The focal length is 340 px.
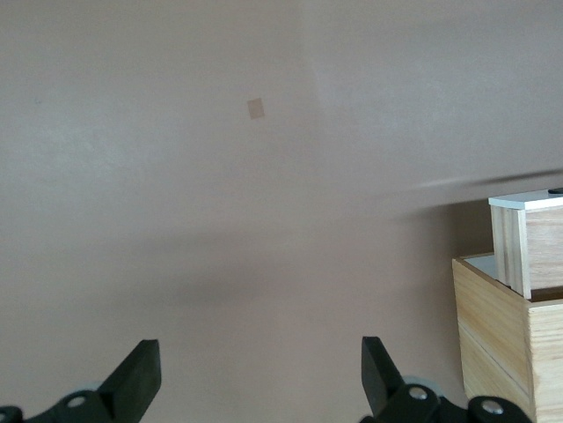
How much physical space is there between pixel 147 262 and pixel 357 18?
533 mm

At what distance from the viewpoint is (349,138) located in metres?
0.55

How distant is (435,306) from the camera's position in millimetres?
587

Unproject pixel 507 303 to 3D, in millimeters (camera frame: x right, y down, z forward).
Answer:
(275, 109, 417)

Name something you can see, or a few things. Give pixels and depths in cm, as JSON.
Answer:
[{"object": "cabinet", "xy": [492, 327], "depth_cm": 46.2}]

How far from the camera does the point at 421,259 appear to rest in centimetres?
57.6

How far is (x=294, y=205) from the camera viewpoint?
575 millimetres

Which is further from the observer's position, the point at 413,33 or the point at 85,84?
the point at 85,84

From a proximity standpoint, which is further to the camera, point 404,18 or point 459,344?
point 459,344

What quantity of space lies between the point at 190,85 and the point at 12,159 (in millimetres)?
345

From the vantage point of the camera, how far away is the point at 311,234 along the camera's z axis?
58.1 centimetres

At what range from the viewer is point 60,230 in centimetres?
60.8

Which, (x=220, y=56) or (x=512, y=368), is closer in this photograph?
(x=512, y=368)

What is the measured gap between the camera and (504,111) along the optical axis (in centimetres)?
53.0

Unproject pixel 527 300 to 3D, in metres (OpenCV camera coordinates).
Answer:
(0.278, 0.098, 0.386)

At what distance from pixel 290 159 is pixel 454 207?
0.921 ft

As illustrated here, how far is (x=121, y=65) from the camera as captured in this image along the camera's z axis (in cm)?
55.6

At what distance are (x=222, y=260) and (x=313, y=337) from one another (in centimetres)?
21.4
